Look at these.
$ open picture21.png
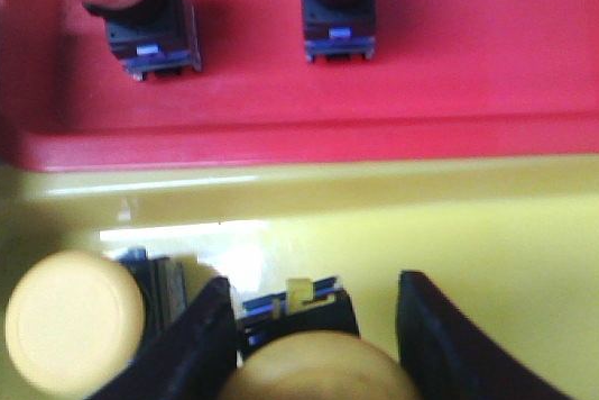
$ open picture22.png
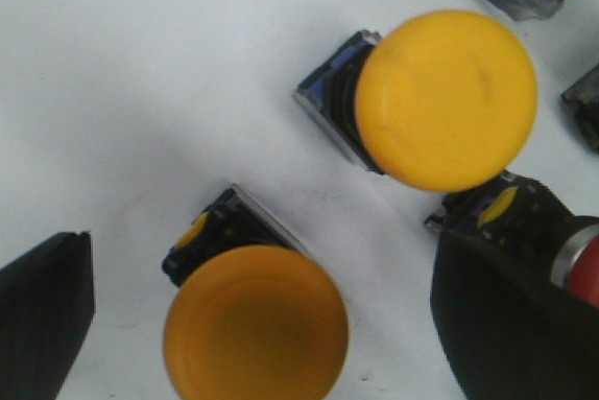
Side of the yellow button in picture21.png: left.
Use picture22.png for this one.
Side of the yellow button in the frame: right.
